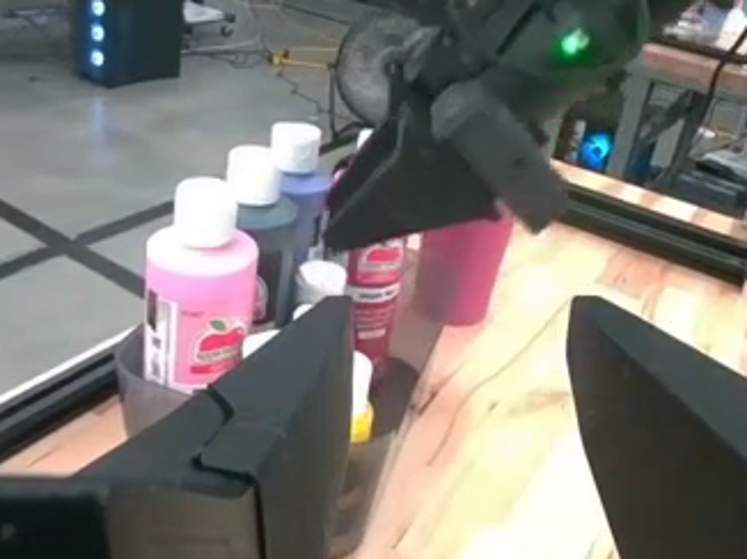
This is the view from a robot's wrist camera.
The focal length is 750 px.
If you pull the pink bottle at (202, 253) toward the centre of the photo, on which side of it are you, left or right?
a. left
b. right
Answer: b.
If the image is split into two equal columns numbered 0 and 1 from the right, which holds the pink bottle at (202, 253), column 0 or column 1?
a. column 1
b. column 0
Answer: a.
